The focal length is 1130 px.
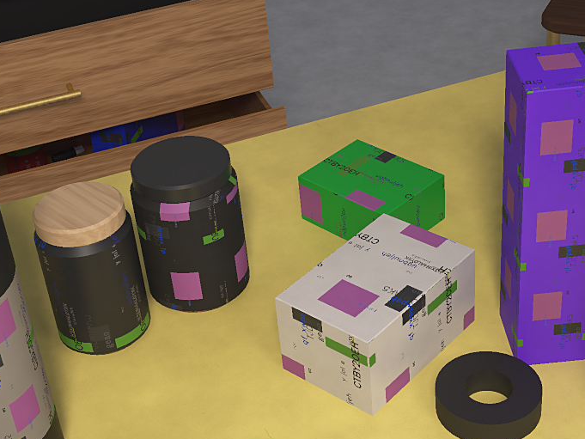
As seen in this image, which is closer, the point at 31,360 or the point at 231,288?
the point at 31,360

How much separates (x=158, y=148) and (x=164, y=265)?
0.289 ft

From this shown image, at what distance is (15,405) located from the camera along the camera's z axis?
68.4 centimetres

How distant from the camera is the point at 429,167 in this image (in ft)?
3.317

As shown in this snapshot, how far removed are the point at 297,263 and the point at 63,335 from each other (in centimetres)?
19.7

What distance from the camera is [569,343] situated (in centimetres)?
78.0

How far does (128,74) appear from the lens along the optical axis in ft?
5.108

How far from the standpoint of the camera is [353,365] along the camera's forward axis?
0.747 meters

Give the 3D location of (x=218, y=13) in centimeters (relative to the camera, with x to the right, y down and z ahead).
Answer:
(-10.2, -28.5, 155.5)

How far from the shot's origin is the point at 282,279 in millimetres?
894

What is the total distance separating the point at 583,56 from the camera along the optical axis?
0.697 metres

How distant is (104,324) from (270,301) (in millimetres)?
133

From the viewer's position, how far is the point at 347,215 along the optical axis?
91.2 centimetres

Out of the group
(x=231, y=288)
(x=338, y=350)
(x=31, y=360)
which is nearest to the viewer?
(x=31, y=360)

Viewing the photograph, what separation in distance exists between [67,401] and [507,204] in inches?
13.28

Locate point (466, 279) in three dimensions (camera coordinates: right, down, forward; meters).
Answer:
(0.123, 0.043, 0.801)
